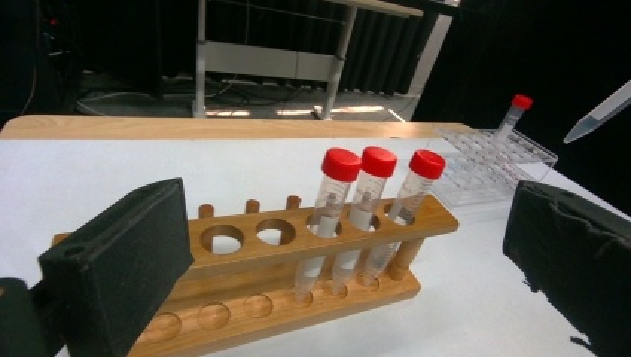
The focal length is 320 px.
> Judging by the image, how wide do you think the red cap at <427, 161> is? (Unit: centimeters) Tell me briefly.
The span of the red cap at <427, 161> from edge to edge is 1.9 cm.
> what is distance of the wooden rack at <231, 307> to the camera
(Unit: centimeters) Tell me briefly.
The wooden rack at <231, 307> has a depth from the camera of 21.6 cm.
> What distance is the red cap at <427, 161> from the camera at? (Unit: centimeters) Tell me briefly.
The distance from the camera to the red cap at <427, 161> is 19.8 cm.
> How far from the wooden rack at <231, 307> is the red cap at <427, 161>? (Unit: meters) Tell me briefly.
Between the red cap at <427, 161> and the wooden rack at <231, 307>, the distance is 0.159 m.
